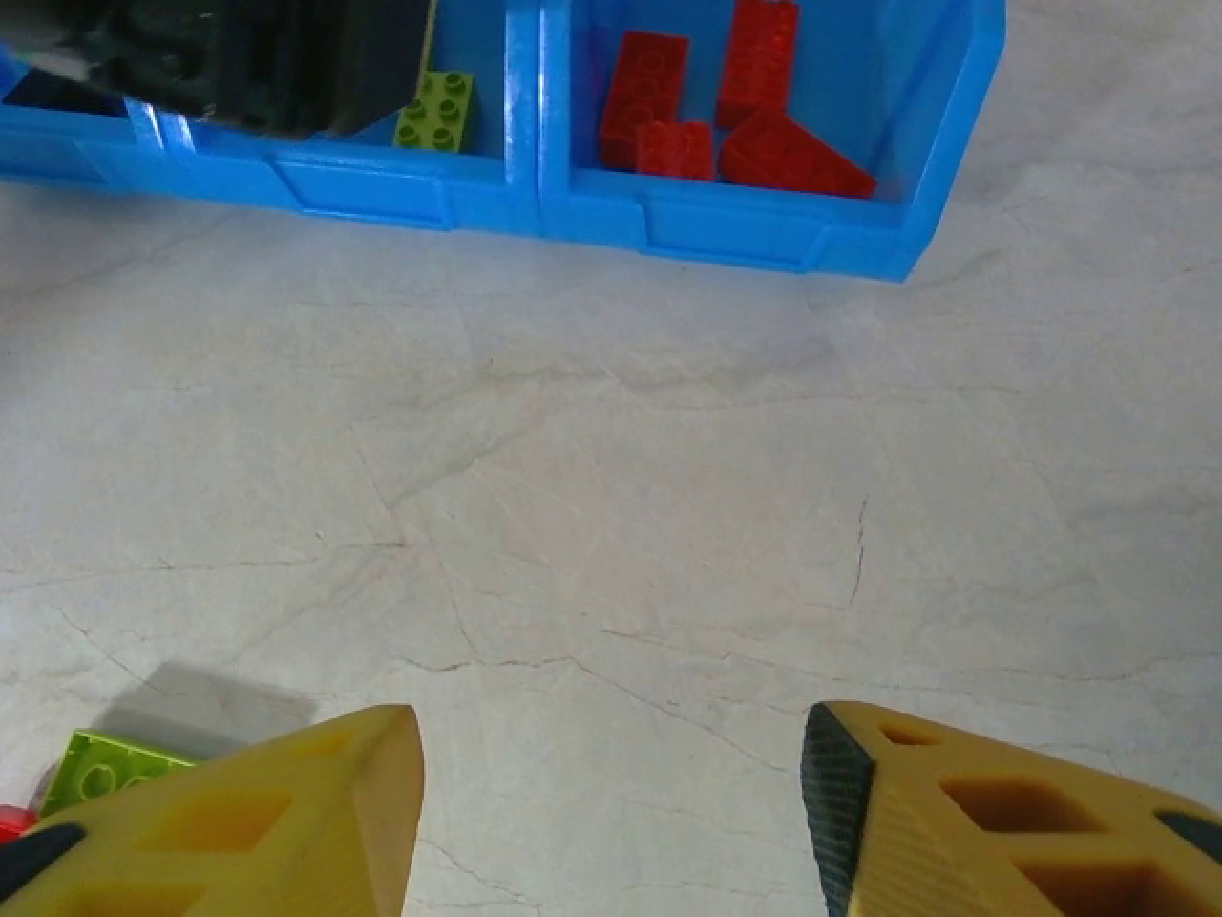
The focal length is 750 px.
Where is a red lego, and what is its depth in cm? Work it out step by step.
Location: (646, 85)
Edge pixels: (609, 94), (676, 109)
Size in the image = √((676 − 609)² + (109 − 94)²) = 69 px
True size ≈ 3.2 cm
Depth = focal length × true size ÷ size in the image = 750 × 3.2 ÷ 69 = 34.8 cm
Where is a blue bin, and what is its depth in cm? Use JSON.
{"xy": [892, 75], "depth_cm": 32.8}
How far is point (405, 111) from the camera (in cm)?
34.3
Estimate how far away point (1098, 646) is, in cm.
28.7
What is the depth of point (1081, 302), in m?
0.333
